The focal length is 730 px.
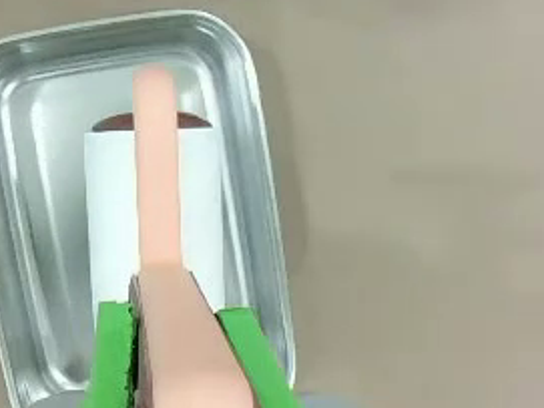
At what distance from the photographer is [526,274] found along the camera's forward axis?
40.0 centimetres

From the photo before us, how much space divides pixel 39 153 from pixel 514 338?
28.0 centimetres

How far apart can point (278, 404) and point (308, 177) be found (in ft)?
0.831

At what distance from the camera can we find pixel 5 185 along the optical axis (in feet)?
1.033

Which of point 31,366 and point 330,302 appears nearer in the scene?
point 31,366

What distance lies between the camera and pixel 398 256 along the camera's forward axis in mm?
383

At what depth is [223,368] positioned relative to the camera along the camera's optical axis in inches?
4.73

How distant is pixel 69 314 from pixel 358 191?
0.159m

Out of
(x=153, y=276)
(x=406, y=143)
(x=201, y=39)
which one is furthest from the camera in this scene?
(x=406, y=143)

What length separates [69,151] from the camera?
33.3cm

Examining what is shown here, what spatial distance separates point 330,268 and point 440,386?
98 mm

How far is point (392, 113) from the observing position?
37.5 cm

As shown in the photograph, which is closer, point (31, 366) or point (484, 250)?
point (31, 366)

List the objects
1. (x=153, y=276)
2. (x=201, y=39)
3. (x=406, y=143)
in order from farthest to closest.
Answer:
1. (x=406, y=143)
2. (x=201, y=39)
3. (x=153, y=276)

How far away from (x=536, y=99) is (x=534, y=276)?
0.328 feet

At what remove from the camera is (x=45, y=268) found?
343mm

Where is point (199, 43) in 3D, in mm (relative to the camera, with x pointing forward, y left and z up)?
(309, 31, 70)

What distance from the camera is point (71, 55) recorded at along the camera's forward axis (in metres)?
0.312

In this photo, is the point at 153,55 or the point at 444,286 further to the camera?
the point at 444,286

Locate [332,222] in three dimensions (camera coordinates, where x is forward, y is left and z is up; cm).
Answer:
(37.4, -3.1, -0.9)

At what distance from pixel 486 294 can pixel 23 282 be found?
0.812ft

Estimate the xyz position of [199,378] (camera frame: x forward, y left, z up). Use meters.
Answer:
(0.116, 0.011, -0.029)

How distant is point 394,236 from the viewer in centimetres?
38.2
